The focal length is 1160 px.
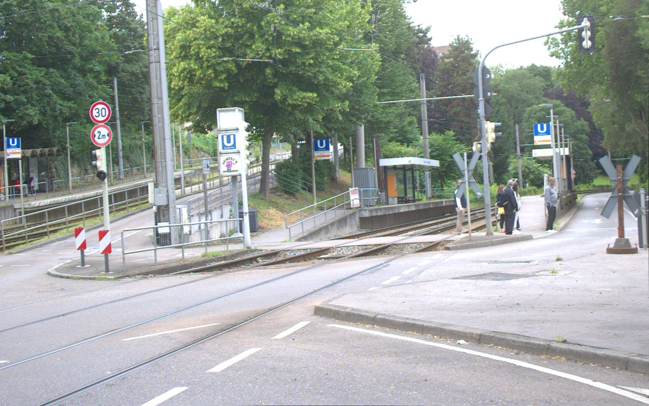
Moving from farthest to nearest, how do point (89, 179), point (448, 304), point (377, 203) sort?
point (89, 179) > point (377, 203) > point (448, 304)

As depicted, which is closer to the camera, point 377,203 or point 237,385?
point 237,385

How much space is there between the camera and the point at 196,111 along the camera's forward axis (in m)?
47.8

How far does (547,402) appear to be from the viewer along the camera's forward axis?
8.19 metres

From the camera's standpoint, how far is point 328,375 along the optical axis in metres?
9.62

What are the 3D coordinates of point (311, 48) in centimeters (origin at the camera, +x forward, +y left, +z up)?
(4704, 46, 607)

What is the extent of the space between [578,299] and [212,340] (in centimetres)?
484

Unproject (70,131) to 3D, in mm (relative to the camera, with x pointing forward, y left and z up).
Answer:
(76013, 16543, 4396)

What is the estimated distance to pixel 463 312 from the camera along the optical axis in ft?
43.8

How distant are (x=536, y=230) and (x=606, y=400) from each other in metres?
31.1

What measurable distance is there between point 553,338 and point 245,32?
3733cm

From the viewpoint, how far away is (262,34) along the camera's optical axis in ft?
154

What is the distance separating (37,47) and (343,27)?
94.2ft

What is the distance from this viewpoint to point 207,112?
4799 centimetres

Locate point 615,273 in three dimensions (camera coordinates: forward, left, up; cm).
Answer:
(1862, -470, -120)

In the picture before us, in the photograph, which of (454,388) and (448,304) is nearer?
(454,388)

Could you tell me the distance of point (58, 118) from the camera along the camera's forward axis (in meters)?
70.1

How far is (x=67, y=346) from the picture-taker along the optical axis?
41.5 feet

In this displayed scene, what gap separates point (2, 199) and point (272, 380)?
56277 millimetres

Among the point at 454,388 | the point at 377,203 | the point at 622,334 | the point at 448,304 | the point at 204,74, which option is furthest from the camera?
the point at 377,203

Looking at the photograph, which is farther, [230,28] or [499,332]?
[230,28]

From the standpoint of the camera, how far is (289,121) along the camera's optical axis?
1920 inches

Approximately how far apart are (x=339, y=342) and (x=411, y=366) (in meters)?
1.89
